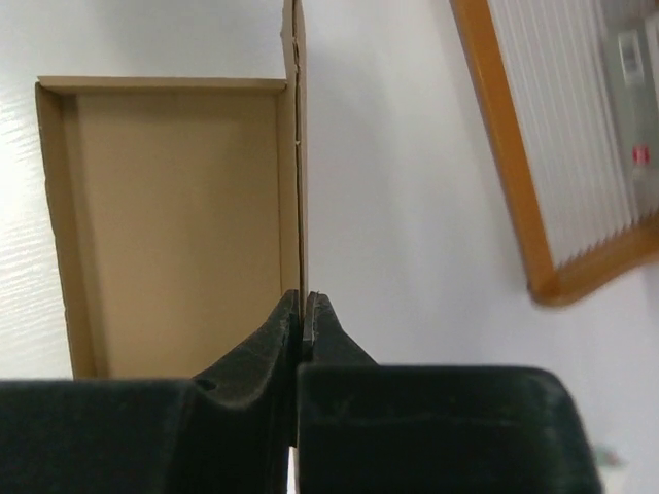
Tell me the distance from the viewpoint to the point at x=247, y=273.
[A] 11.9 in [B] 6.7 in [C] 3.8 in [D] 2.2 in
[A]
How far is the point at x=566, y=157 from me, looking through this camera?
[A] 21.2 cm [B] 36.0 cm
[B]
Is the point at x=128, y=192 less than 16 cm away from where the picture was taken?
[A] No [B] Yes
[A]
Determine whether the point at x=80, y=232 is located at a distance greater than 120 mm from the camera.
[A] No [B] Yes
[B]
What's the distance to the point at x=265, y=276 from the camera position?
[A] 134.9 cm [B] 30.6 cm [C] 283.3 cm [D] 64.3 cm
[B]
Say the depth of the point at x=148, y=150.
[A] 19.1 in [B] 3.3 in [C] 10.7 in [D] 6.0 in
[C]
